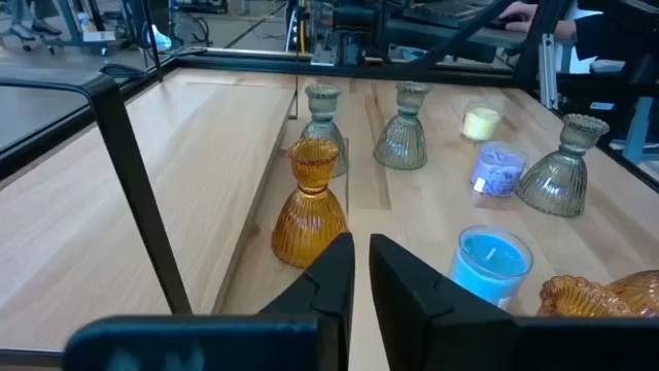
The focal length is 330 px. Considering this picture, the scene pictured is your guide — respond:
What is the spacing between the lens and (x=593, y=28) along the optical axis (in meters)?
0.704

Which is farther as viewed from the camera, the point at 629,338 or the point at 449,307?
the point at 449,307

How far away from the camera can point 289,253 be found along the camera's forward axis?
261mm

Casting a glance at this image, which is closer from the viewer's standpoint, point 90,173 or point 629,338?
point 629,338

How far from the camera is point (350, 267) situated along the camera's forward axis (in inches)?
3.14

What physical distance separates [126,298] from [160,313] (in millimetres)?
22

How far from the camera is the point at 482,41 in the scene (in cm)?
75.7

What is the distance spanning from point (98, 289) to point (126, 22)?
3129mm

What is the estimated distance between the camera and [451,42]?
2.316 ft

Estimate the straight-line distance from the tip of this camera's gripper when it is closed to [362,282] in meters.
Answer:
0.142

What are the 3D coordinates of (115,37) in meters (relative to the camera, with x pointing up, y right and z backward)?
(1.176, -1.684, -2.566)

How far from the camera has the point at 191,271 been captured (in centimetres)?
18.8

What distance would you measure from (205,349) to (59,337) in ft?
0.575

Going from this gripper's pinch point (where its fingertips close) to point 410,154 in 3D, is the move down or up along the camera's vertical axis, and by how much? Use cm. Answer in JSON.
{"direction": "up", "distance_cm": 5.9}

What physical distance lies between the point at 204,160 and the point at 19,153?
25.6 cm

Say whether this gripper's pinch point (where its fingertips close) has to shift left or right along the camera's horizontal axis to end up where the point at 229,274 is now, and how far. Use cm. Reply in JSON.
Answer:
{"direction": "left", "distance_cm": 7.1}

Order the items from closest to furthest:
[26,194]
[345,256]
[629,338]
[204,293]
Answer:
1. [629,338]
2. [345,256]
3. [204,293]
4. [26,194]

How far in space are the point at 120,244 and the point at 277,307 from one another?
186mm

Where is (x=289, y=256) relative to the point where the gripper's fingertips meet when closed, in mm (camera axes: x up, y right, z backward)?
(-33, -43, -151)

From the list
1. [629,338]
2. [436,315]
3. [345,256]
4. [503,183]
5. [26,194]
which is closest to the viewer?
[629,338]

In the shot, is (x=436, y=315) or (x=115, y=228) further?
(x=115, y=228)

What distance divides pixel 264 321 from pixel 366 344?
7.45 inches

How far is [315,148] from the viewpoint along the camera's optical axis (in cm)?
24.3

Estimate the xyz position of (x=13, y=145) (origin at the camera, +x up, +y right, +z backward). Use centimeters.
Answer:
(4.8, -35.9, -37.2)

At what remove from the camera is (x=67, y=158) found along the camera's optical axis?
0.274 m

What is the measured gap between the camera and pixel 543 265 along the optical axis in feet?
0.875

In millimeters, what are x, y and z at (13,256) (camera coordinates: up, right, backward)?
(-39, -187, -193)
